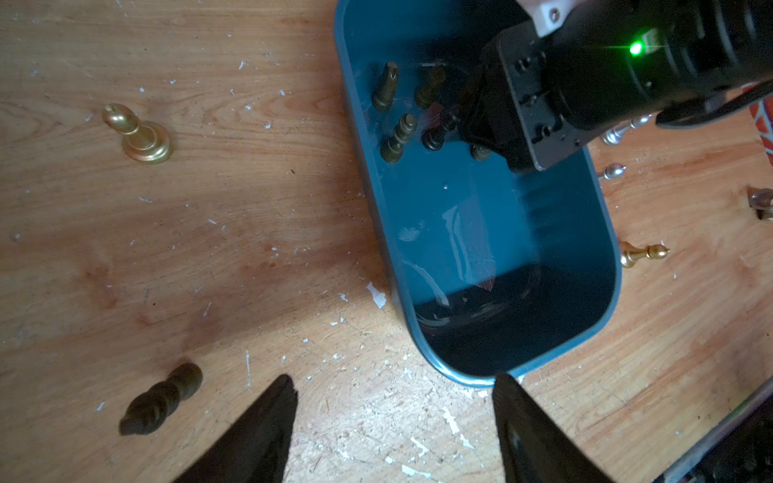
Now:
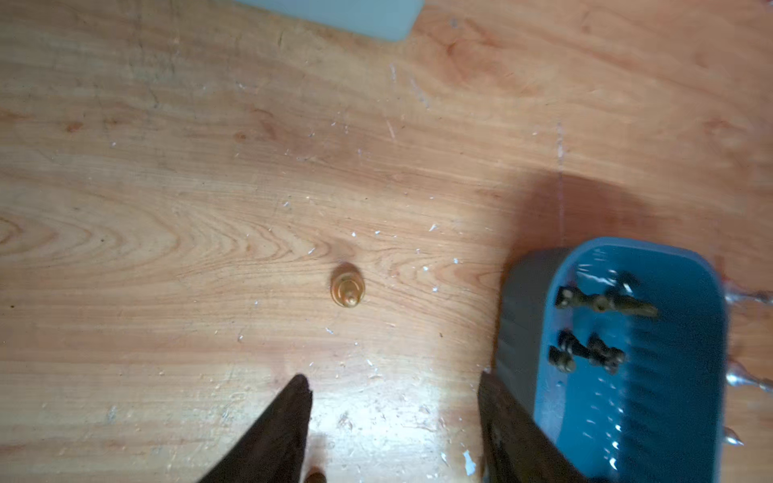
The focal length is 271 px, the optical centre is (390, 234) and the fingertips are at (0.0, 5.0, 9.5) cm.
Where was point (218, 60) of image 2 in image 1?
out of view
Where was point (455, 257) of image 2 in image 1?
[281, 89]
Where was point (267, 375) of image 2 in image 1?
[72, 271]
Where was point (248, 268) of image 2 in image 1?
[2, 154]
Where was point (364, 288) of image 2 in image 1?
[168, 139]
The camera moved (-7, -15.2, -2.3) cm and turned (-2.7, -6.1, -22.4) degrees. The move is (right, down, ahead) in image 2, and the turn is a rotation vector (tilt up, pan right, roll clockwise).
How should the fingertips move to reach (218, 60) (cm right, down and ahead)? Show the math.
Match in image 1: out of view, so can't triangulate
Depth ≈ 19.3 cm
Right of the camera ≈ -12.3 cm
Down from the camera ≈ -11.6 cm
Offset = (right, down, depth) − fingertips = (-12.3, -11.6, 19.3) − (0.0, 5.0, 9.5) = (-12.3, -16.6, 9.8) cm
Between the fingers? no
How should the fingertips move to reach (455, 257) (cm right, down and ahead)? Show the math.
Match in image 1: (281, 89)
Lens distortion: small
Without the rotation = (281, 89) rotated by (2.7, 6.1, 22.4) degrees = (375, 51)
Parallax in y = 51 − 257 = -206 px
Pixels from centre = 51 − 234 = -183 px
Depth = (focal length × move down − pixels from centre × move ahead) ÷ parallax = (271 × (-15.2) − (-183) × (-2.3)) ÷ (-206) = (-4119.2 − 420.9) ÷ (-206) = -4540.1 ÷ (-206) = 22.0 cm
Right of the camera ≈ 5.3 cm
Down from the camera ≈ 1.7 cm
Offset = (right, down, depth) − fingertips = (5.3, 1.7, 22.0) − (0.0, 5.0, 9.5) = (5.3, -3.3, 12.5) cm
Between the fingers? no
